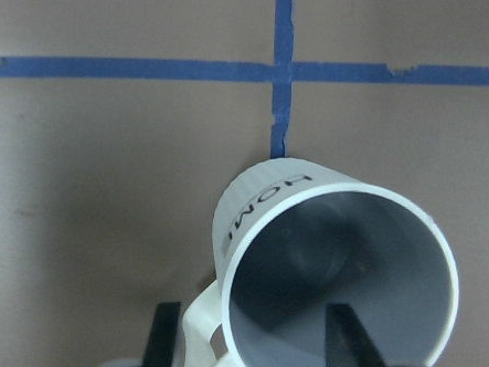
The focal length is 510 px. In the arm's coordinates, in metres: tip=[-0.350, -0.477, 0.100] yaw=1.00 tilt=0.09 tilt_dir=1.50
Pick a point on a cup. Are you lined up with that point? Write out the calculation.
Cup: pixel (309, 237)
Spot straight below the gripper: (222, 245)
Gap right in the picture ≈ 0.046 m
Gap up in the picture ≈ 0.003 m
Picture right, in the arm's axes = (cos(yaw), sin(yaw)) = (cos(1.00), sin(1.00)) = (0.540, 0.841)
Picture up, in the arm's axes = (-sin(yaw), cos(yaw)) = (-0.841, 0.540)
Move = gap right × picture right + gap up × picture up = 0.046 × (0.540, 0.841) + 0.003 × (-0.841, 0.540) = (0.022, 0.040) m
Target = tip + move = (-0.350, -0.477) + (0.022, 0.040) = (-0.328, -0.437) m
Length of the move = √(0.022² + 0.040²) = 0.046 m
Lined up (within 0.02 m)? 0.046 ≥ 0.02, so no
